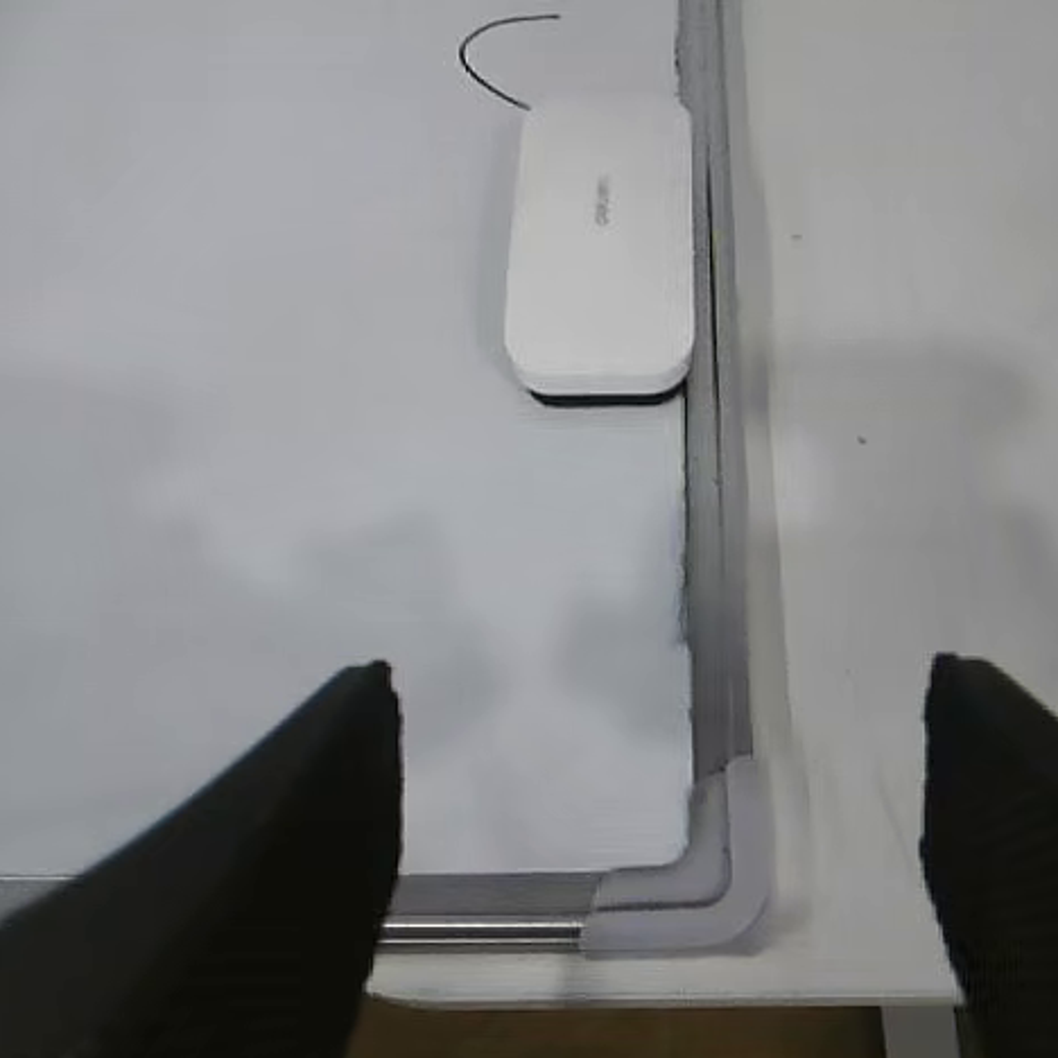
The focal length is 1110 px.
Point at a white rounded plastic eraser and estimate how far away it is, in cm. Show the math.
Location: (600, 272)
Edge pixels: (512, 246), (692, 246)
Span in pixels = 692 - 512 = 180 px
Physical span ≈ 6.0 cm
Distance from the camera = focal length × physical span / span in pixels = 1110 × 6.0 / 180 = 37.0 cm
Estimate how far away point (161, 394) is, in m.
0.37
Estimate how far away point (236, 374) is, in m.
0.38
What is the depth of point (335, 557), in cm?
34.1
